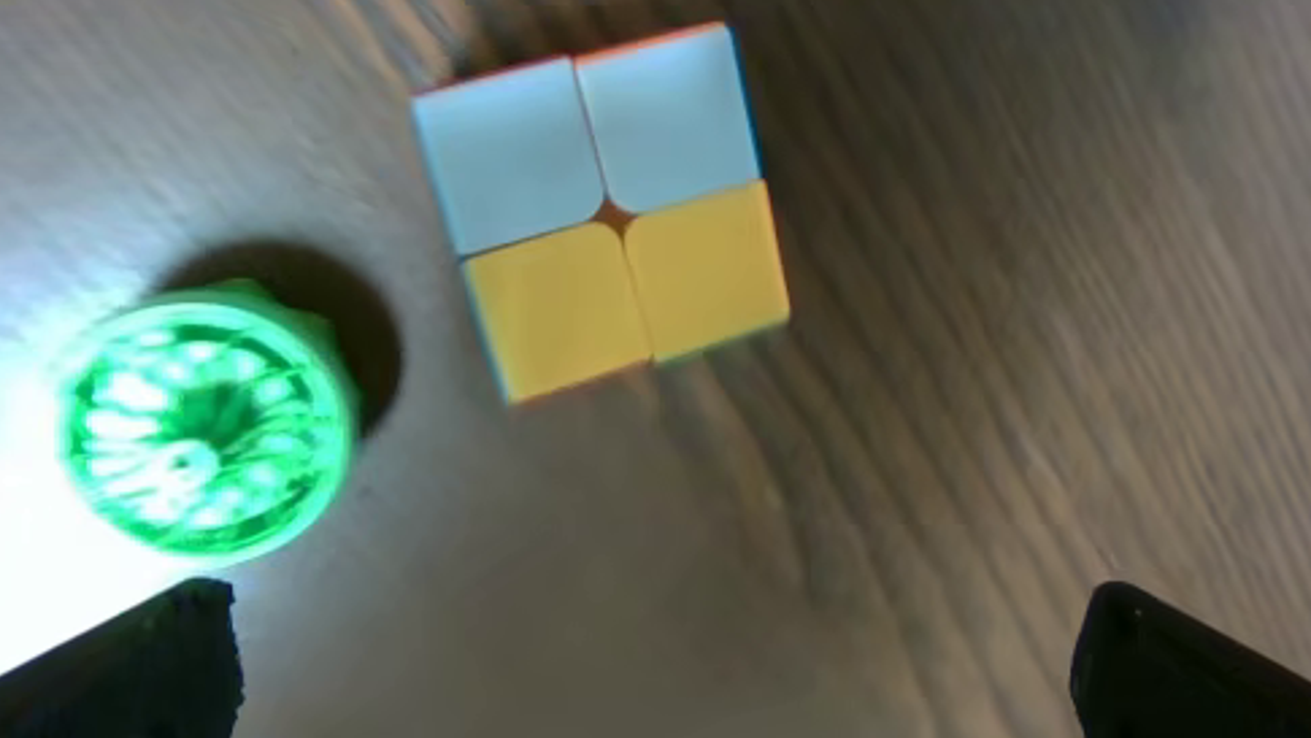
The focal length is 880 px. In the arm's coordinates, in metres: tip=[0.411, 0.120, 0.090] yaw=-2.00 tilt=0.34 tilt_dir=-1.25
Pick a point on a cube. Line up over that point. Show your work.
Cube: at (550, 287)
Where the gripper would land: (521, 374)
Gap right in the image ≈ -0.001 m
Gap up in the image ≈ 0.029 m
Image right, in the arm's axes = (cos(yaw), sin(yaw)) = (cos(-2.00), sin(-2.00)) = (-0.416, -0.909)
Image up, in the arm's axes = (-sin(yaw), cos(yaw)) = (0.909, -0.416)
Move = gap right · image right + gap up · image up = -0.001 · (-0.416, -0.909) + 0.029 · (0.909, -0.416) = (0.027, -0.011) m
Target = tip + move = (0.411, 0.120) + (0.027, -0.011) = (0.438, 0.109) m
Length of the move = √(0.027² + (-0.011)²) = 0.029 m
Already lined up (within 0.02 m)? 0.029 ≥ 0.02, so no
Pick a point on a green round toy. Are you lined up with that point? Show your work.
Green round toy: at (209, 396)
Where the gripper would land: (521, 374)
Gap right in the image ≈ -0.057 m
Gap up in the image ≈ 0.007 m (measured parallel to the ground, though from here the point appears below the landing spot)
Image right, in the arm's axes = (cos(yaw), sin(yaw)) = (cos(-2.00), sin(-2.00)) = (-0.416, -0.909)
Image up, in the arm's axes = (-sin(yaw), cos(yaw)) = (0.909, -0.416)
Move = gap right · image right + gap up · image up = -0.057 · (-0.416, -0.909) + 0.007 · (0.909, -0.416) = (0.030, 0.049) m
Target = tip + move = (0.411, 0.120) + (0.030, 0.049) = (0.441, 0.169) m
Length of the move = √(0.030² + 0.049²) = 0.057 m
Lined up (within 0.02 m)? 0.057 ≥ 0.02, so no
